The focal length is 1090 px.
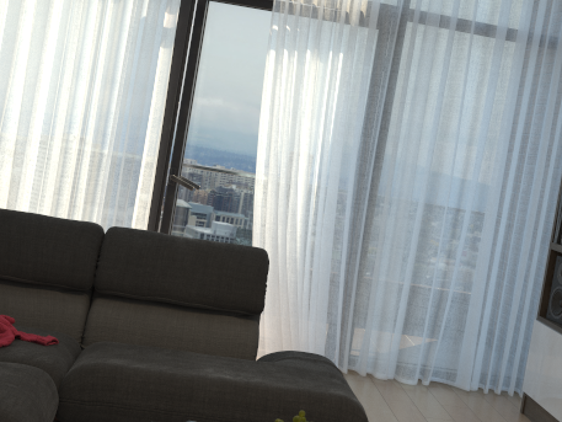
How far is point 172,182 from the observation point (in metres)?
6.24

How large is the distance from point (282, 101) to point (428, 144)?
828 mm

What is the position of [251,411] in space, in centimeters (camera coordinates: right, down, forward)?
(-9, 64, 351)

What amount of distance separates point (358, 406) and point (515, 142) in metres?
2.77

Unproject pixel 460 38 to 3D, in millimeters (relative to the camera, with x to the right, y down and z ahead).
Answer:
(985, -946, 5919)

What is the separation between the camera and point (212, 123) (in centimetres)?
627

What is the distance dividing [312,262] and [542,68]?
5.44 feet

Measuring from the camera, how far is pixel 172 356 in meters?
3.83

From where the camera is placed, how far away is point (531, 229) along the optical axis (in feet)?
19.5

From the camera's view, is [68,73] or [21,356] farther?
[68,73]

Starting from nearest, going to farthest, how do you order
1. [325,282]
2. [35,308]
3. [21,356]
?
[21,356] < [35,308] < [325,282]

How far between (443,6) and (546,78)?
2.36 ft

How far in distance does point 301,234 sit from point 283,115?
64 centimetres

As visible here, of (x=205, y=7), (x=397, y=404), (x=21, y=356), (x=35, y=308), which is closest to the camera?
(x=21, y=356)

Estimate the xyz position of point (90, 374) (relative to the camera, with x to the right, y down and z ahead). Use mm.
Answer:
(-592, 511, 3489)

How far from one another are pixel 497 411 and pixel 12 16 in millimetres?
3223

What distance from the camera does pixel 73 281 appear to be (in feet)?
13.6

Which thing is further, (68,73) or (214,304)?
(68,73)

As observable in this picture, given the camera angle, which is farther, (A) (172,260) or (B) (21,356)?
(A) (172,260)

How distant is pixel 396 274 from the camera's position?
5.90 m

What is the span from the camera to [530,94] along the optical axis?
6.03 metres

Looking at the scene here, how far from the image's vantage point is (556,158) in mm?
6088

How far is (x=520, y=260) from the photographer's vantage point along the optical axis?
19.7ft
